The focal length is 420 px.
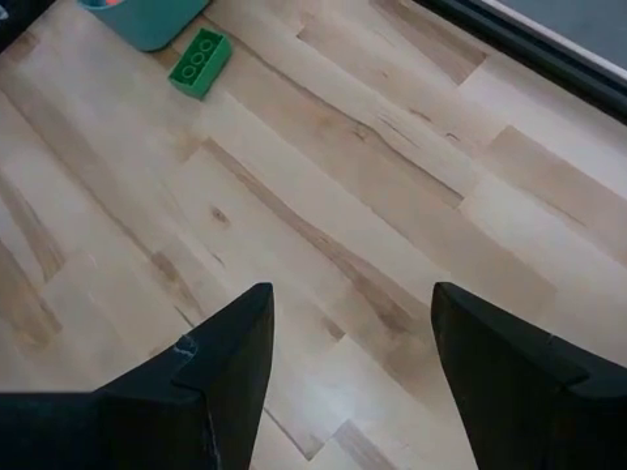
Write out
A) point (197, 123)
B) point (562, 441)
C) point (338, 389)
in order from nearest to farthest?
point (562, 441), point (338, 389), point (197, 123)

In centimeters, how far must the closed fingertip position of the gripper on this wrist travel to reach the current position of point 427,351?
23.2

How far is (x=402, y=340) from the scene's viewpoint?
32.4 cm

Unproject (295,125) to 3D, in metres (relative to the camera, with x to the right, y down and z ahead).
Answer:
(-0.016, -0.101, 0.394)

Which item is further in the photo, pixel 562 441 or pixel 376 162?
pixel 376 162

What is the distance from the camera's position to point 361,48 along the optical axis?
0.401m

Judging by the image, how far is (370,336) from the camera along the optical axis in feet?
1.082

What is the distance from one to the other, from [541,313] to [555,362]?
278 millimetres

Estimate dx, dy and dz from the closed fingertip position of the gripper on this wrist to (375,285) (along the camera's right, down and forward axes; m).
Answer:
(0.037, 0.022, 0.230)

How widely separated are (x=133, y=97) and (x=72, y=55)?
0.361 feet

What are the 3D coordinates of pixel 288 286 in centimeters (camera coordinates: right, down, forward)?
(-2.1, 4.3, 35.5)

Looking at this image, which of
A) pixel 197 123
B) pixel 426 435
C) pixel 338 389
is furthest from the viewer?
pixel 197 123

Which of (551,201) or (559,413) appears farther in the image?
(551,201)

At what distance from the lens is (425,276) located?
1.092 feet

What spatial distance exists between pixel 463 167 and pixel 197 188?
0.779ft

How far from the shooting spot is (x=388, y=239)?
347 millimetres

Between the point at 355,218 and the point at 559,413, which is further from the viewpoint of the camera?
the point at 355,218

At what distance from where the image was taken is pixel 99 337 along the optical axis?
37.9 centimetres

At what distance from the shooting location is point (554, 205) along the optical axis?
0.325m

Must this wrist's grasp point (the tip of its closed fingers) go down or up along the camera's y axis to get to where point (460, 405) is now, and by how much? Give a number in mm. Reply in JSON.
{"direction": "down", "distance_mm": 19}

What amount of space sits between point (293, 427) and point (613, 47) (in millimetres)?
1545

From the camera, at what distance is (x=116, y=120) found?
44.1 centimetres

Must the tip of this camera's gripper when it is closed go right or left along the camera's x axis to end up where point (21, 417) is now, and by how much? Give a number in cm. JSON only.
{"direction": "left", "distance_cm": 3.6}

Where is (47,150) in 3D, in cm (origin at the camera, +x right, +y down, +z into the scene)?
(-28.1, -8.9, 45.1)

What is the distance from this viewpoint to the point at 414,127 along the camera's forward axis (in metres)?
0.368

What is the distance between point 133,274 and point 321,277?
175mm

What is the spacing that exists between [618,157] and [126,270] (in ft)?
1.400
